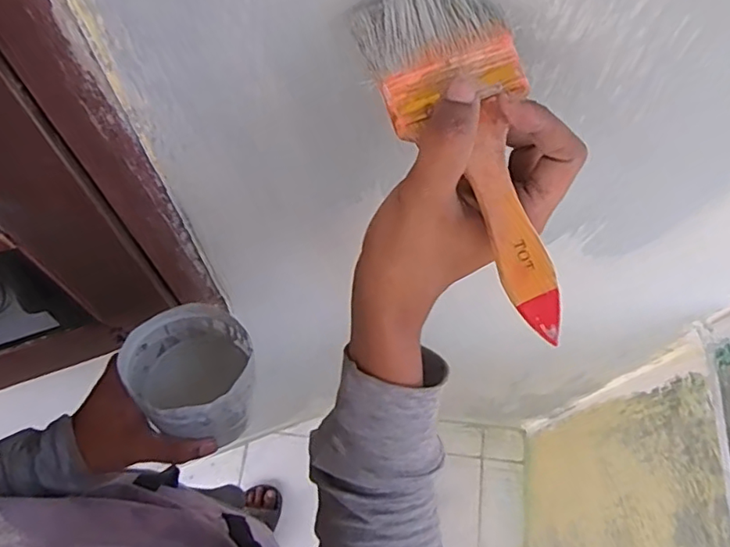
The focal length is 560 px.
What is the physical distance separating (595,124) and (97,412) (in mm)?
426

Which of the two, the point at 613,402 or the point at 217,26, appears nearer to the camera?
the point at 217,26

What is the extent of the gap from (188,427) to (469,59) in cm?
30.9

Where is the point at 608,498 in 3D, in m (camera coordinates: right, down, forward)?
(0.427, 0.395, 0.987)

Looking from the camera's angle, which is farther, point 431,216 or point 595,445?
point 595,445

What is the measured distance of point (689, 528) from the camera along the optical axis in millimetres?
742

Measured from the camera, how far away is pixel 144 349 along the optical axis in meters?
0.436

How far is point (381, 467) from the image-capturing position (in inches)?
12.47

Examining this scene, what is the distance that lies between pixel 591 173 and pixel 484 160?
0.202 metres

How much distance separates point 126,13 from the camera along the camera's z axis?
0.937 feet

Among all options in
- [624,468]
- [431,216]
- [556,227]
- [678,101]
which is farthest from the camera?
[624,468]

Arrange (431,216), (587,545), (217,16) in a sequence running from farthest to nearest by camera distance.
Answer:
1. (587,545)
2. (217,16)
3. (431,216)

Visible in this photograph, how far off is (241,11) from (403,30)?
8.9cm

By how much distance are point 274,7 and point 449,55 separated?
98mm

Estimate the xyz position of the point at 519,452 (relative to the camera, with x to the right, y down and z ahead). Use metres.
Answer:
(0.392, 0.454, 1.431)

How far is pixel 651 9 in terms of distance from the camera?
0.290 m

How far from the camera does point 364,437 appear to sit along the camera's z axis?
0.321 metres

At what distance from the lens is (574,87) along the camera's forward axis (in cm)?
34.4

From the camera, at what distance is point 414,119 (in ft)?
0.905

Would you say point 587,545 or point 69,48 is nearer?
point 69,48

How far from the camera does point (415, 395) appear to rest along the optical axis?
31.0 cm

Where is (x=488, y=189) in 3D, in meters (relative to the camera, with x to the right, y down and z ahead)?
(0.058, -0.040, 0.267)

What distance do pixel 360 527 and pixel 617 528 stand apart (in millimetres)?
802
